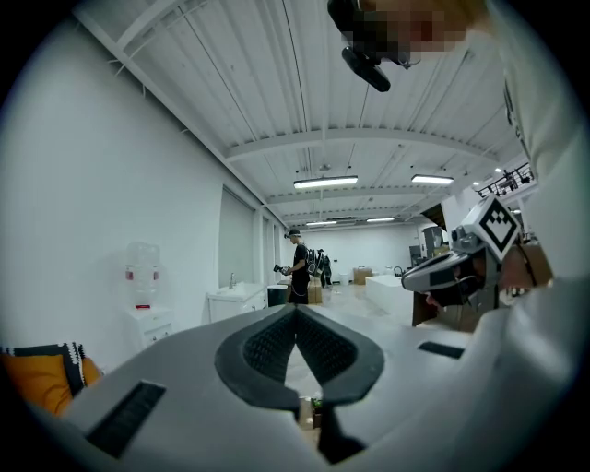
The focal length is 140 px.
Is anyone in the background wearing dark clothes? Yes, someone standing in the background is dressed in black.
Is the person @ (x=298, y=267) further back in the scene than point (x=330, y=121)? Yes
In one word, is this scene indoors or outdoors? Indoors
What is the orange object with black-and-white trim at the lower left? A cushion or pillow
